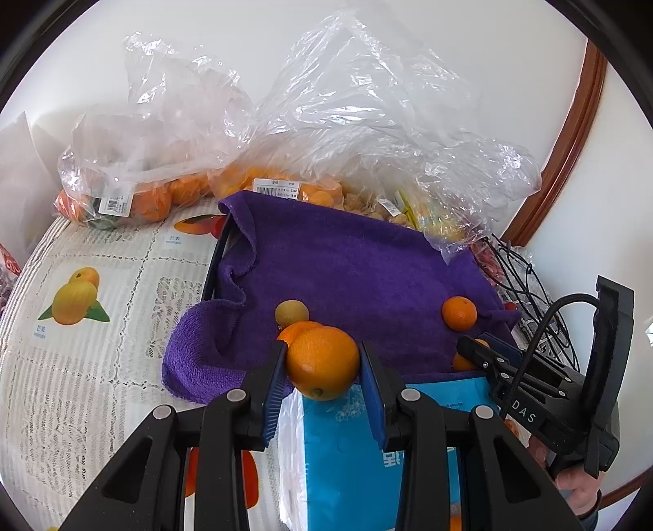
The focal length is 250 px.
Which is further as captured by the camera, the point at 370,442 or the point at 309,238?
the point at 309,238

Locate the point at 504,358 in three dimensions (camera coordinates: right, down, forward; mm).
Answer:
(139, 57, 149)

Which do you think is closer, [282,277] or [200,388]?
[200,388]

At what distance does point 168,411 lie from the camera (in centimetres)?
6.1

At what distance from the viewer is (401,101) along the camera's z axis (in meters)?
0.12

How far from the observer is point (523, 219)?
0.51 m

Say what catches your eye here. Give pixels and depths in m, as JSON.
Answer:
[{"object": "orange", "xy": [323, 362], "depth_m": 0.099}]

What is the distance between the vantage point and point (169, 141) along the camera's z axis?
148 mm

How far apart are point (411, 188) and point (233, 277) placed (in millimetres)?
229

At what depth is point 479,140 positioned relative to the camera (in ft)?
0.58

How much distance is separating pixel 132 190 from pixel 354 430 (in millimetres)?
267

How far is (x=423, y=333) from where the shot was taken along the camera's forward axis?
23.9 cm

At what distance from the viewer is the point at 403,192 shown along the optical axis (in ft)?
0.97

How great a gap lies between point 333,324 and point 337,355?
11.3 centimetres

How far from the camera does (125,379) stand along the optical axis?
0.13m

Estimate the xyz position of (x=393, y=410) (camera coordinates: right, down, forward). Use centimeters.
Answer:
(2.3, 4.0, 7.0)

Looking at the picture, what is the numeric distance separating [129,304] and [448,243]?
0.33 metres

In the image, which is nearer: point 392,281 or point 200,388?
point 200,388
